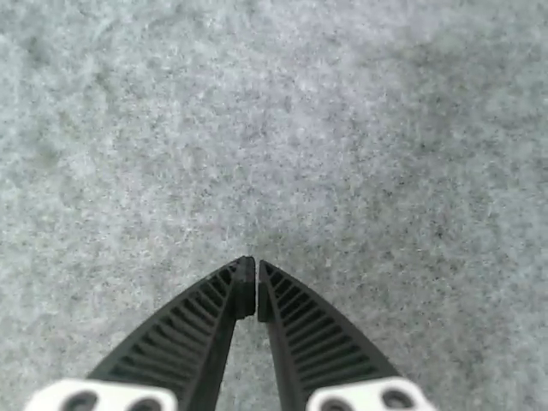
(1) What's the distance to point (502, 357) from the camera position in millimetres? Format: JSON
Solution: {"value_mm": 136}
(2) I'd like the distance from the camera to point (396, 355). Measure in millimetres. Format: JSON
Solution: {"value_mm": 136}
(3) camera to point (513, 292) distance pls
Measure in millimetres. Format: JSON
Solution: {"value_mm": 138}
